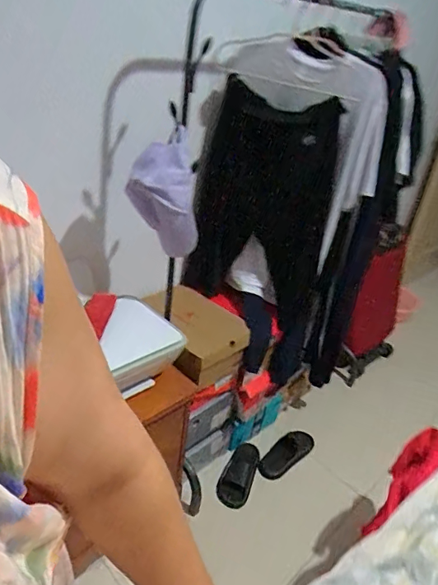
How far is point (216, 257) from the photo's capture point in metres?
1.765

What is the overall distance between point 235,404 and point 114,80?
102.5 cm

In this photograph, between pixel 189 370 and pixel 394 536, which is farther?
pixel 189 370

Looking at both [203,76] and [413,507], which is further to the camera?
[203,76]

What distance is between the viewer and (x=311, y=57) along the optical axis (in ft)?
3.802

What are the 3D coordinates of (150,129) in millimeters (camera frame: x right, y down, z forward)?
(-162, -384, 1081)

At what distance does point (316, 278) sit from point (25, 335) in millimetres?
1428

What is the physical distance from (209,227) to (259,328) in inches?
19.07

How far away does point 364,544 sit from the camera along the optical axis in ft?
2.774

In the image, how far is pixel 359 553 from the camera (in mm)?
838

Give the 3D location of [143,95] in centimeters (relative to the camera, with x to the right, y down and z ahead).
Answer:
(-17.5, -45.5, 106.0)

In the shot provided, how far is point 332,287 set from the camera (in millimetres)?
1574

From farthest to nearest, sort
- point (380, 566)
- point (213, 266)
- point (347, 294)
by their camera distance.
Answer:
point (213, 266)
point (347, 294)
point (380, 566)

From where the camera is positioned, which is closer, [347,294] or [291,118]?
[291,118]

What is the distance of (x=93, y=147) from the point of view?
1.185m

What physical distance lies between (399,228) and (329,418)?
792 mm

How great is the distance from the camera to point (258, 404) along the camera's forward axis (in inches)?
63.34

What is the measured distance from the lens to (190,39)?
3.302ft

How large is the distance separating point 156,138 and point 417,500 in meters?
0.955

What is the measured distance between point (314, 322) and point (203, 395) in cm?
49.4

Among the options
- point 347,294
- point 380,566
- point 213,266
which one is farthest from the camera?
point 213,266

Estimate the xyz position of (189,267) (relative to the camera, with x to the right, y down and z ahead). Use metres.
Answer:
(-0.115, -0.098, 1.794)

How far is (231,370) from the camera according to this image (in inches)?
55.13
